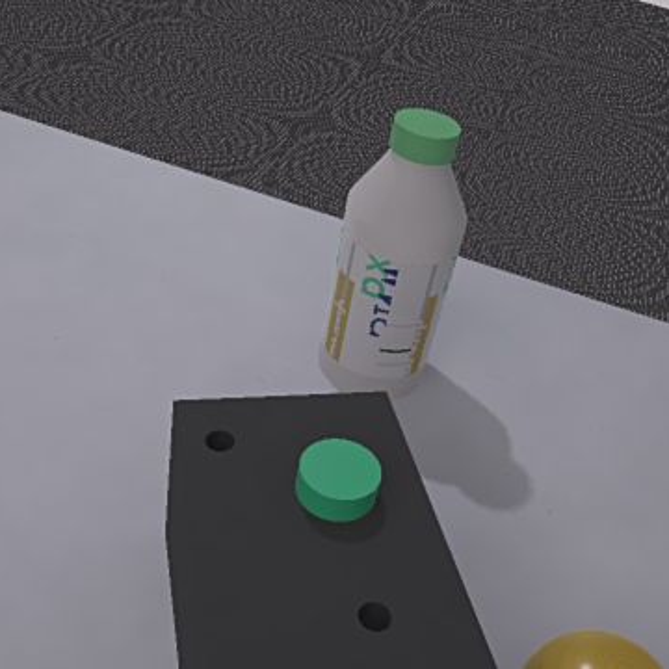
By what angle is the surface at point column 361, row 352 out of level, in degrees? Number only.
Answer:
90
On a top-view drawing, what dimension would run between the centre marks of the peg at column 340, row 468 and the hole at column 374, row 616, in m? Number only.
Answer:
0.049
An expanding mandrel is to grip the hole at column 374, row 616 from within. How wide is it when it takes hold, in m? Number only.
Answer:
0.010
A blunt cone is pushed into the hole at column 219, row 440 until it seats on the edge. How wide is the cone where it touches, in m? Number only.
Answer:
0.010
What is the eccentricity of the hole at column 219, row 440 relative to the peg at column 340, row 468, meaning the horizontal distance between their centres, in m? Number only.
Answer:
0.044
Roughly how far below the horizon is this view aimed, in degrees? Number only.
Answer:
37
